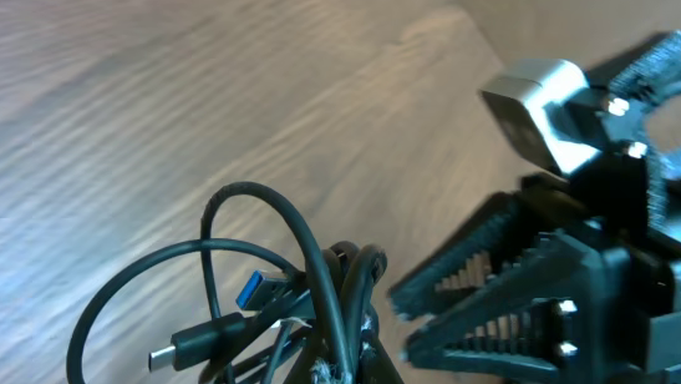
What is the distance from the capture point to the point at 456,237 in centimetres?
19.6

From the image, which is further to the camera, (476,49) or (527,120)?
(476,49)

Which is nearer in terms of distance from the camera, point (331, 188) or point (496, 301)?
point (496, 301)

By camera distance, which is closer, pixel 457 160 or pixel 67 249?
pixel 67 249

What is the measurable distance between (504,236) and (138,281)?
0.757 feet

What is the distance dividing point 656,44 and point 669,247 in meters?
0.070

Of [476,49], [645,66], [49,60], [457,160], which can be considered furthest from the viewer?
[476,49]

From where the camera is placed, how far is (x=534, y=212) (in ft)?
0.602

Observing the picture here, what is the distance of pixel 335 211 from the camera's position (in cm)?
39.1

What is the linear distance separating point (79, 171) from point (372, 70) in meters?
0.346

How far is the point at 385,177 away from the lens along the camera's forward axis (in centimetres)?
44.9

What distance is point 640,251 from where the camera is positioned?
0.145 meters

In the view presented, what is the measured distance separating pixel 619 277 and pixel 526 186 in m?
0.076

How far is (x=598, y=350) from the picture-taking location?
15.3 cm

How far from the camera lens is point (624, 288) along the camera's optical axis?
0.147 metres

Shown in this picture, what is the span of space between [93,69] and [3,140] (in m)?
0.081

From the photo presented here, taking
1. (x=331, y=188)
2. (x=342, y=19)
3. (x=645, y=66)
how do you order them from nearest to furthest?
(x=645, y=66) → (x=331, y=188) → (x=342, y=19)

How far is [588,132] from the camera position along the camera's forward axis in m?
0.145

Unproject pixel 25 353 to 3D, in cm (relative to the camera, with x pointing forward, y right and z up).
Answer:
(22.5, -17.5, -9.0)

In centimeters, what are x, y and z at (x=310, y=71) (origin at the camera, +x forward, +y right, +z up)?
(44.1, -3.2, 12.9)

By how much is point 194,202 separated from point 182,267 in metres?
0.051

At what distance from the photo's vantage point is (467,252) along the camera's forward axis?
0.630 ft

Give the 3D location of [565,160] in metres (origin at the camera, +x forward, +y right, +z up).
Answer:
(0.154, 0.088, 0.012)
